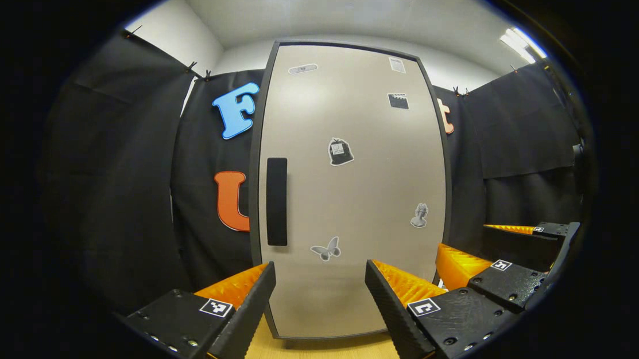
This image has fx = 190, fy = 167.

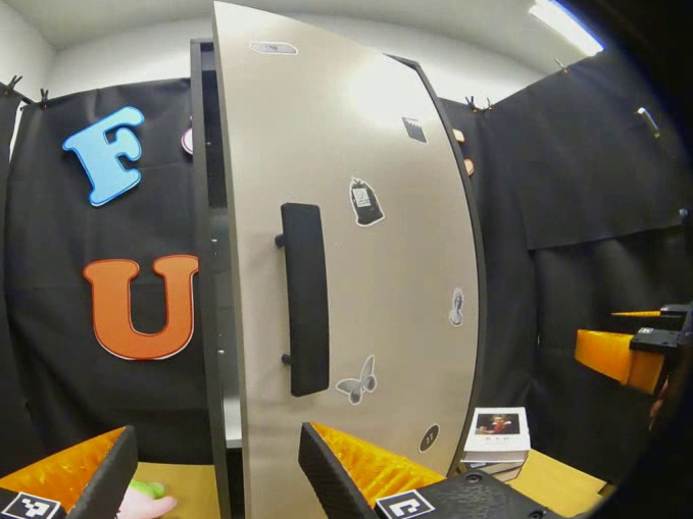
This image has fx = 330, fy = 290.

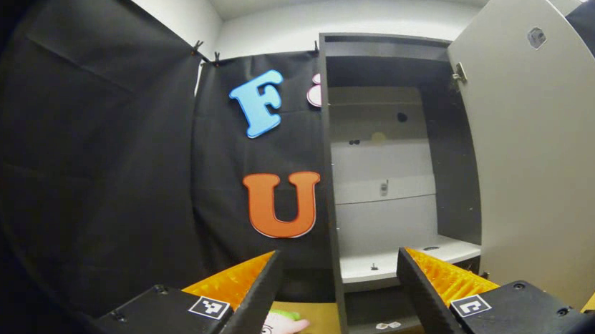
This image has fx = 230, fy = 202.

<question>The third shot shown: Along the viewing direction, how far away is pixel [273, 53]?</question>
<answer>112.7 cm</answer>
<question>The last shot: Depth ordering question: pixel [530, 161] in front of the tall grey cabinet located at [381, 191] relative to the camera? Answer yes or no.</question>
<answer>Yes</answer>
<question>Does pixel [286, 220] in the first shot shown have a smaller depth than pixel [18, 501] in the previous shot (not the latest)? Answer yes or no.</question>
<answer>No</answer>
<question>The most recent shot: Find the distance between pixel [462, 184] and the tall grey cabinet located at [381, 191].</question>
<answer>23.9 cm</answer>
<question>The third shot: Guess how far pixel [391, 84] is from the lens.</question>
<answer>66.7 cm</answer>
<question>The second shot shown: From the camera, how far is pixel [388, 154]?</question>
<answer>40.3 cm</answer>
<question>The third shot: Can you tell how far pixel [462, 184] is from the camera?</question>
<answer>47.3 cm</answer>
